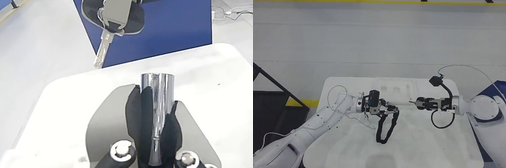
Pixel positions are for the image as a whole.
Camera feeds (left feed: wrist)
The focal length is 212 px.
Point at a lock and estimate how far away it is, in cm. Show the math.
Location: (157, 96)
Endpoints: (157, 73), (157, 165)
Size in pixels = 165 − 73 = 92 px
Physical size ≈ 5.1 cm
Depth = focal length × physical size / size in pixels = 212 × 5.1 / 92 = 11.8 cm
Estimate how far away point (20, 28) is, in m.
3.380
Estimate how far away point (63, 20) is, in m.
3.201
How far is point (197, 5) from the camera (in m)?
0.627
